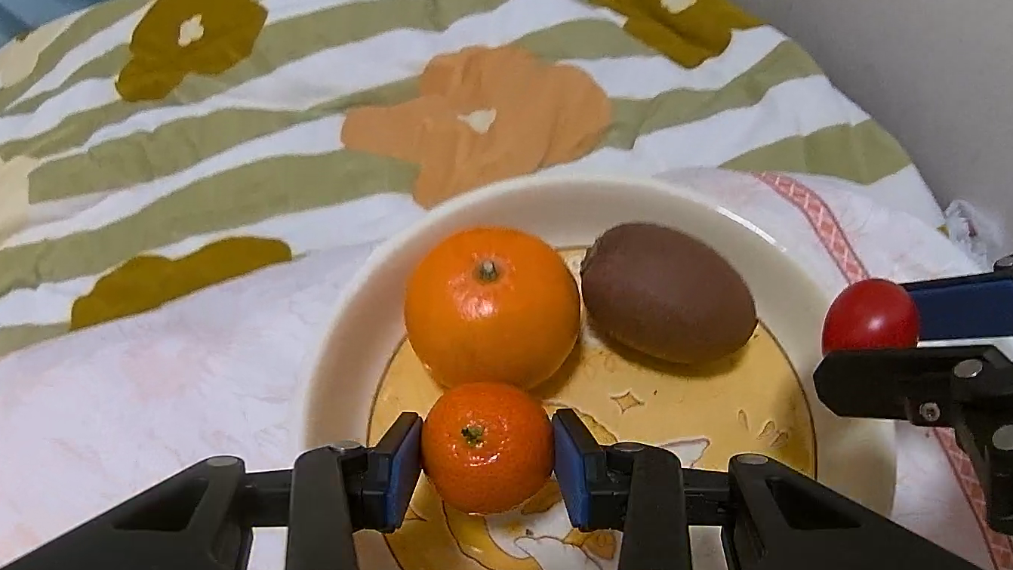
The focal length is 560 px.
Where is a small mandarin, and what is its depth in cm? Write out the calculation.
Pixel: (486, 448)
Endpoints: (487, 383), (487, 515)
Apparent size = 515 - 383 = 132 px
True size: about 3.4 cm
Distance = focal length * true size / apparent size = 560 * 3.4 / 132 = 14.4 cm
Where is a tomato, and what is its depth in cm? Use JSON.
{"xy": [869, 315], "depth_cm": 12.4}
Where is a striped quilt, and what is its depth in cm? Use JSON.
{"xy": [318, 91], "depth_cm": 59.9}
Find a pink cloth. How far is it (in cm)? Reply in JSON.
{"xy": [122, 378], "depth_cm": 20.8}
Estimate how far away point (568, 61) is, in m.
0.592
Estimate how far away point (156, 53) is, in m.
0.653
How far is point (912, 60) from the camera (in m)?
0.601
